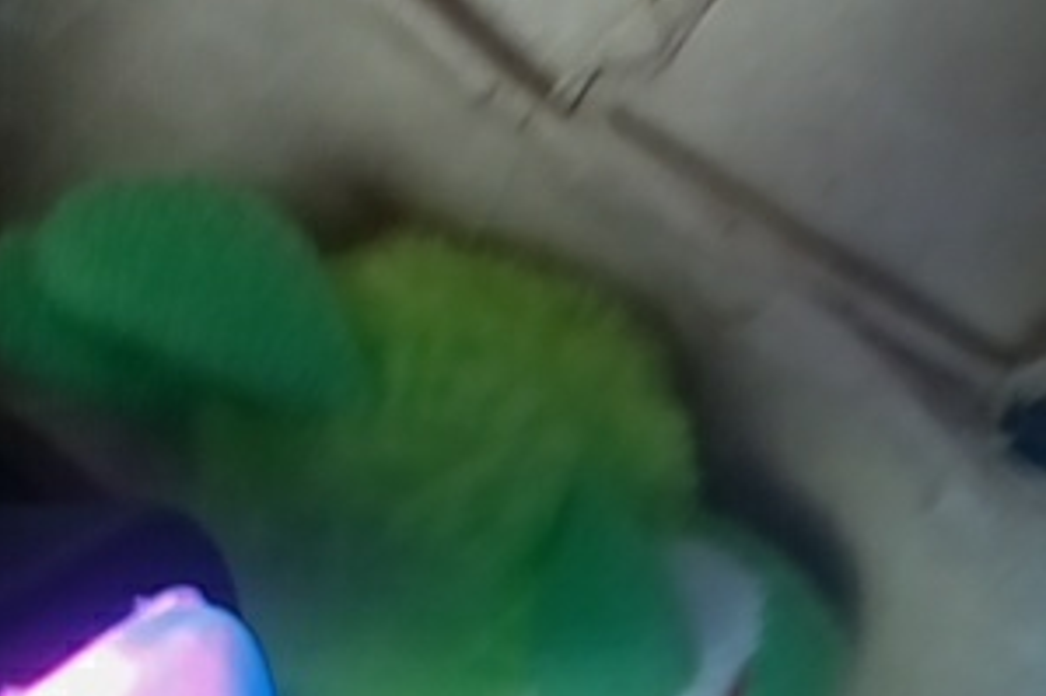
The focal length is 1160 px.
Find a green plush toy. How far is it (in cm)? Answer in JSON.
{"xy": [418, 424], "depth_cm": 7.9}
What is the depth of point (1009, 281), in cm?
10.0
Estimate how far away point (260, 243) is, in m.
0.082
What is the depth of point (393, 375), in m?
0.080
